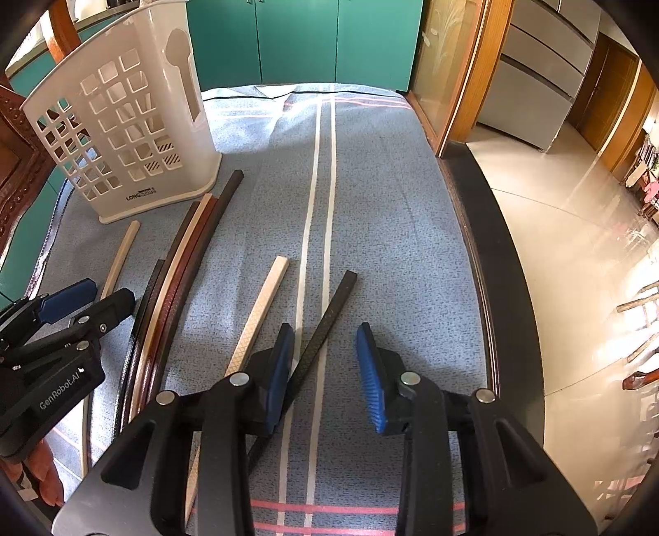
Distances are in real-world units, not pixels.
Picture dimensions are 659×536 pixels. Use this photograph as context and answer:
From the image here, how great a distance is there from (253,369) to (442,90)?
110.7 centimetres

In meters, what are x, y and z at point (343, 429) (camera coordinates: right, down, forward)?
(0.008, 0.075, 0.101)

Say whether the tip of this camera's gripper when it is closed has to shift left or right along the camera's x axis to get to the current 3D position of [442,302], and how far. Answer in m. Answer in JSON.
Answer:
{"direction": "right", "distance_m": 0.059}

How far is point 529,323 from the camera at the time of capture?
545 millimetres

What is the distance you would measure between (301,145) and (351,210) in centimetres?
8.3

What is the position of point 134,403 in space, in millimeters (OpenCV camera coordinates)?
(-112, 78, 100)

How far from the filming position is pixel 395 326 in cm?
12.1

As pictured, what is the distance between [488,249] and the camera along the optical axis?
658 mm

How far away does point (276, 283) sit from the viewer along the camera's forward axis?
0.452 ft

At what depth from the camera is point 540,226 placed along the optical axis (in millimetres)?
744

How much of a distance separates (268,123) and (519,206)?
40.13 inches

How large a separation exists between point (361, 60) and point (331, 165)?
131.7 centimetres

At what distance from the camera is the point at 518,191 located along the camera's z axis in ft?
2.73

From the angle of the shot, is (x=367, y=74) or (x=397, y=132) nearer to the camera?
(x=397, y=132)

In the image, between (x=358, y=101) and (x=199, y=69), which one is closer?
(x=358, y=101)

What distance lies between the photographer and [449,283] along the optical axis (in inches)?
4.93

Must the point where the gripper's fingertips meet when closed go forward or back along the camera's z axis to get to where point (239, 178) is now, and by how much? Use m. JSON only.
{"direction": "forward", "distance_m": 0.052}

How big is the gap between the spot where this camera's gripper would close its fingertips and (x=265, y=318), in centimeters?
3.5

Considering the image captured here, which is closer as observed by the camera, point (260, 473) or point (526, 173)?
point (260, 473)

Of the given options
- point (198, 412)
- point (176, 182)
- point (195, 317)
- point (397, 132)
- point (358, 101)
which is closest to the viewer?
point (198, 412)

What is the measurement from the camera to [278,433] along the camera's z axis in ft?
0.33

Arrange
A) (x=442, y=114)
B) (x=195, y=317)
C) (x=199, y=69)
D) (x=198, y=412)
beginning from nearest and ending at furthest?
1. (x=198, y=412)
2. (x=195, y=317)
3. (x=442, y=114)
4. (x=199, y=69)

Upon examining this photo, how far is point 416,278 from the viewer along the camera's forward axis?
131mm

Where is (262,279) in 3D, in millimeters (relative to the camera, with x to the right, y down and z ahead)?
(-36, 6, 141)

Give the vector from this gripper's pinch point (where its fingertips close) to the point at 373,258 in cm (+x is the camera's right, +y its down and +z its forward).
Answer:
(2.5, -4.2, 1.3)

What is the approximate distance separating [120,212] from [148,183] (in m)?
0.05

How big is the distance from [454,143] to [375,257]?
1.12m
